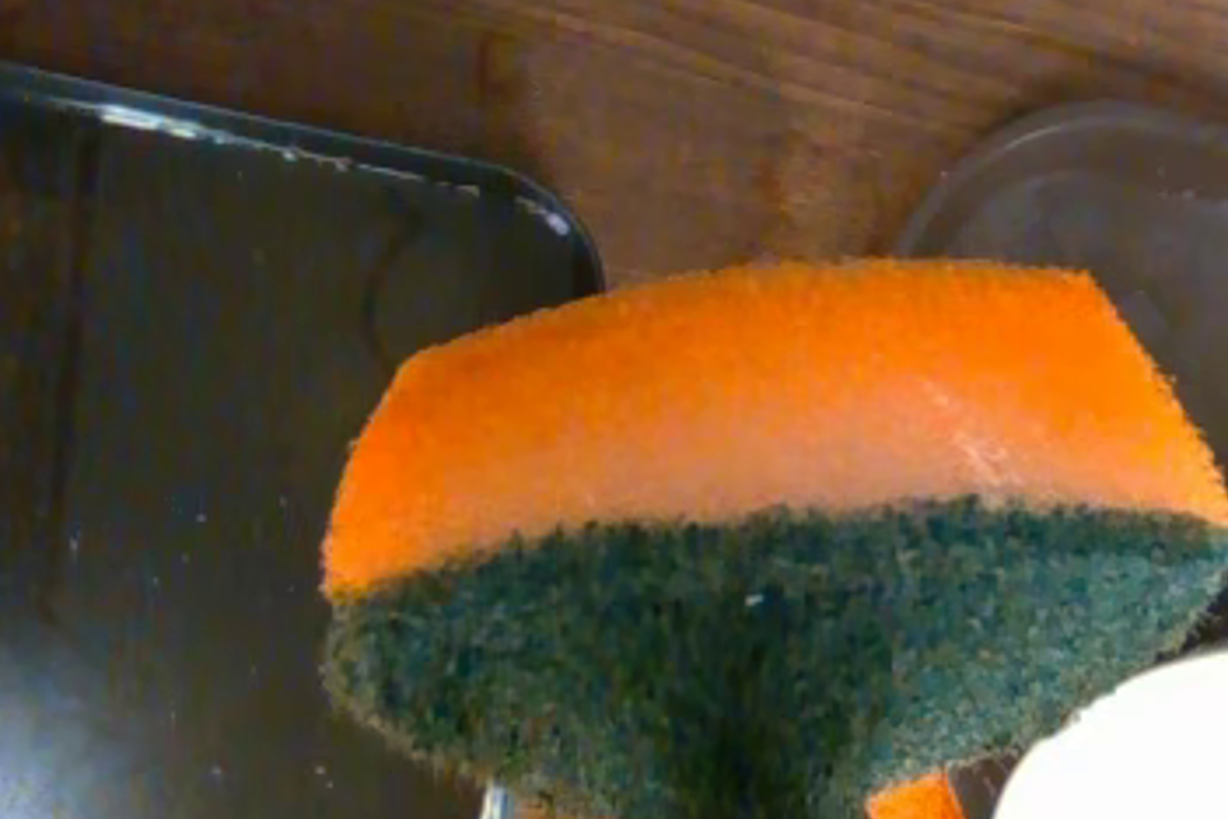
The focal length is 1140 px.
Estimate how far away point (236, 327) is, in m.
0.250
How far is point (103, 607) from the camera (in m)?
0.262
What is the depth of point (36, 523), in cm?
25.7
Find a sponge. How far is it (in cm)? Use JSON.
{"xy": [781, 554], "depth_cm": 6.2}
